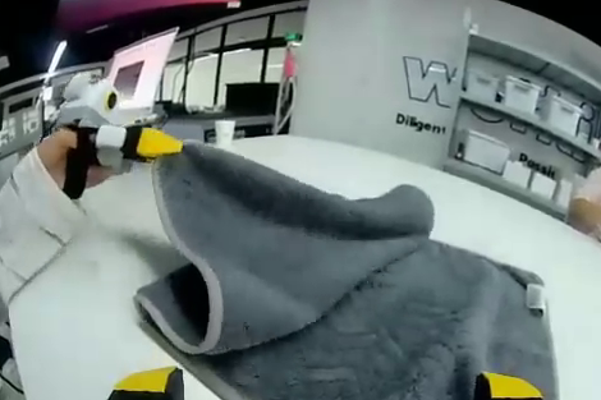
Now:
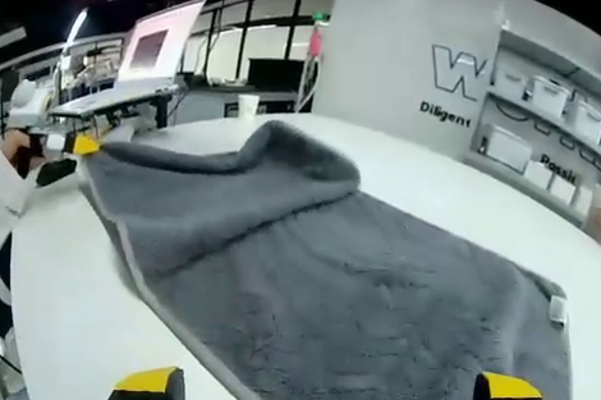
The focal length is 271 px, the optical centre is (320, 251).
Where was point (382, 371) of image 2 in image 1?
[352, 363]
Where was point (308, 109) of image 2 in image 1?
[286, 131]
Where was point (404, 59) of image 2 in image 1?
[377, 73]
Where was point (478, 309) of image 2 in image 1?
[449, 303]
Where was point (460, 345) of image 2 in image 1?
[431, 337]
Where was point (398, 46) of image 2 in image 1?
[370, 61]
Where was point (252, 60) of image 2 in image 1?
[229, 85]
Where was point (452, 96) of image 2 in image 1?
[426, 105]
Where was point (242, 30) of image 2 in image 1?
[217, 55]
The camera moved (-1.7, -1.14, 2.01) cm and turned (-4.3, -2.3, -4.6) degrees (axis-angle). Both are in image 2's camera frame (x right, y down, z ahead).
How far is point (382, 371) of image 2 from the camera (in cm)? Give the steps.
In image 1: (352, 363)
Lens distortion: too large to triangulate
Estimated depth: about 16.1 cm
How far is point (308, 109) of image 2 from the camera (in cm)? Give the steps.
In image 1: (286, 131)
Lens distortion: too large to triangulate
Estimated depth: about 275.9 cm
